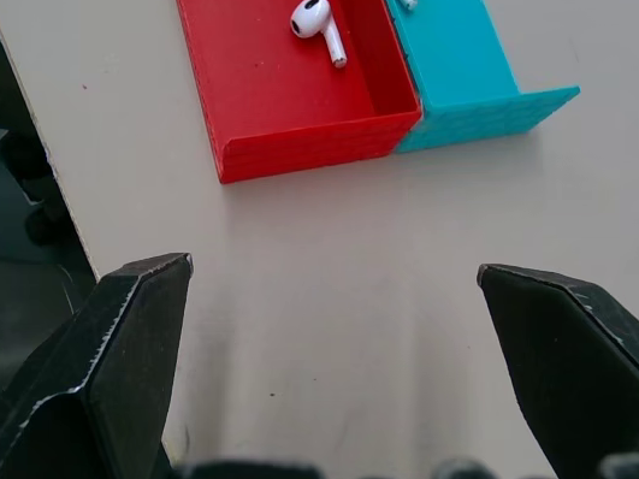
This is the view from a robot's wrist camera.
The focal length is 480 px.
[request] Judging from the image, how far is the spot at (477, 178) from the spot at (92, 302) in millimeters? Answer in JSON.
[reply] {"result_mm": 176}
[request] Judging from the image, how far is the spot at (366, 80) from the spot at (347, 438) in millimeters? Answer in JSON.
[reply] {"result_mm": 142}
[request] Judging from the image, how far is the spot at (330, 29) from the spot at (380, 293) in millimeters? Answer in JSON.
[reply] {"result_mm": 113}
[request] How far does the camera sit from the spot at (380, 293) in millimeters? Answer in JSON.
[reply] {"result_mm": 182}
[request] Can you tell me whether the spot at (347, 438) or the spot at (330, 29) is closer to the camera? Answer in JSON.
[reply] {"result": "spot at (347, 438)"}
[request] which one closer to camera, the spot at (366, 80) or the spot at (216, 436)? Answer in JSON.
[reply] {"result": "spot at (216, 436)"}
